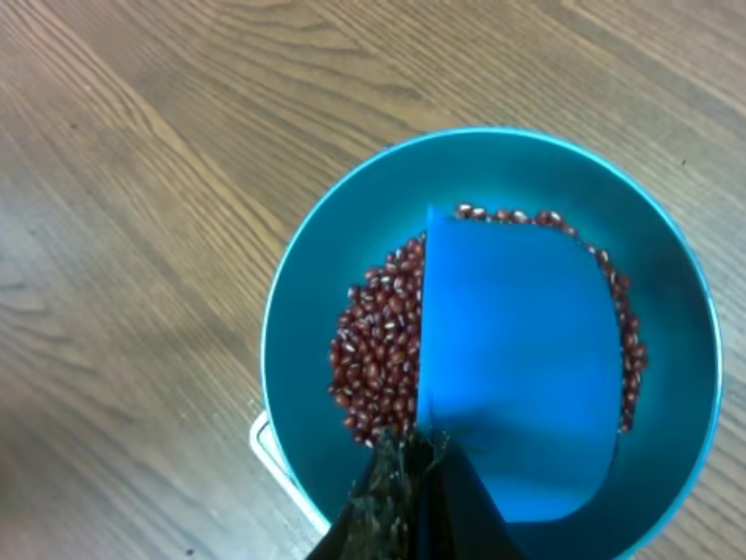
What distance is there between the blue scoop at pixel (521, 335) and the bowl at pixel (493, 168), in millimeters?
116 millimeters
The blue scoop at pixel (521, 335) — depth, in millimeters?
109 millimeters
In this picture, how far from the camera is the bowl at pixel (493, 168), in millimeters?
209 millimeters
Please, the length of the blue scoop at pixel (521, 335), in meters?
0.073 meters
